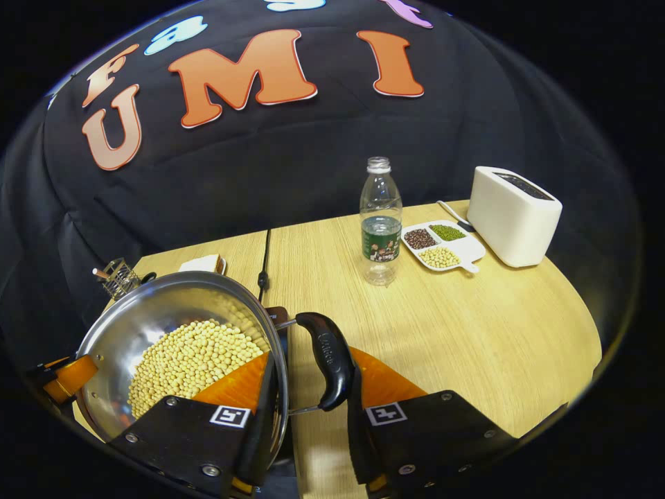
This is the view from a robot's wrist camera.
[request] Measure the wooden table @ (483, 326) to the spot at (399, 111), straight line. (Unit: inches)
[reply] 22.5 inches
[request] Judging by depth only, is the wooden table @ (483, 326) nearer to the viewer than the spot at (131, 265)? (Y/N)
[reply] Y
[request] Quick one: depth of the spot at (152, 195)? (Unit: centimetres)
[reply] It's 45.3 centimetres away.
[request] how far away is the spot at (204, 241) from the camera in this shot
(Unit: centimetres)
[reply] Estimated at 60.0 centimetres.
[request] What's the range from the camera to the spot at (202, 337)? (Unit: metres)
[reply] The spot at (202, 337) sits about 0.183 metres away.
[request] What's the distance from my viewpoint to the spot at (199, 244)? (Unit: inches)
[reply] Its depth is about 22.0 inches.
